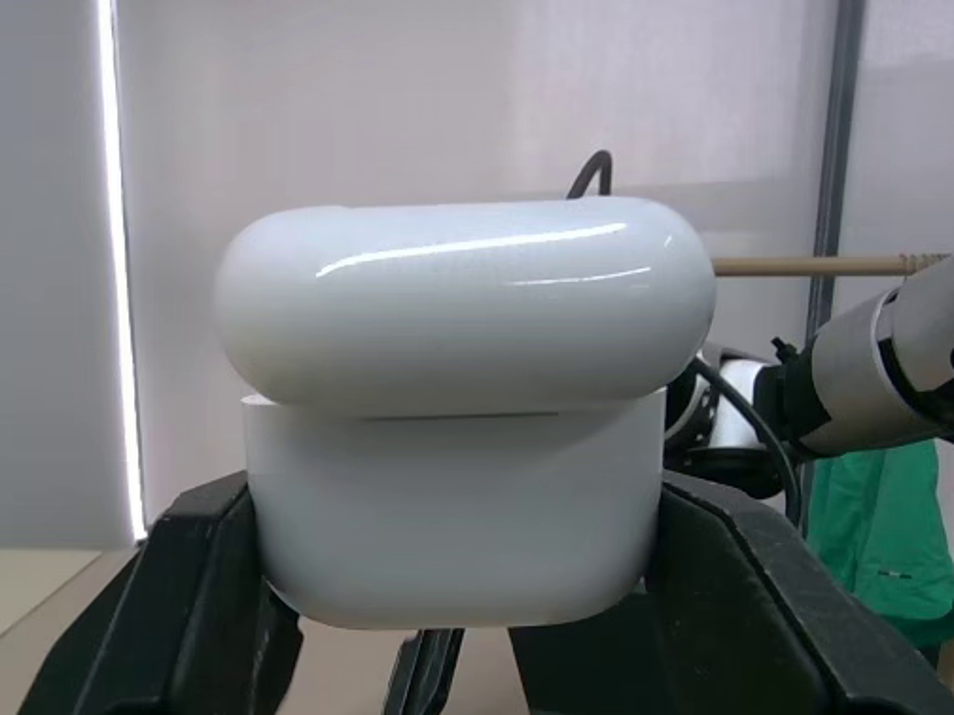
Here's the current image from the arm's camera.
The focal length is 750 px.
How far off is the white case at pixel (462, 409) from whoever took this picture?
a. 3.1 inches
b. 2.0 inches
a

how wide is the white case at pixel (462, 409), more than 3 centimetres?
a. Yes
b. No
a

